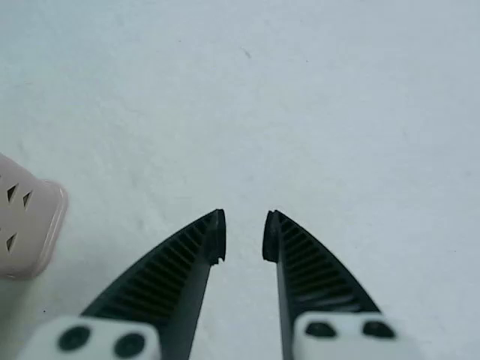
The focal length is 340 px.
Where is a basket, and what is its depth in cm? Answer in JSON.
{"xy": [26, 225], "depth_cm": 21.5}
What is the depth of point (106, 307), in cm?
8.5
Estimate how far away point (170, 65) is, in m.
0.307
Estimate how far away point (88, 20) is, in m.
0.315
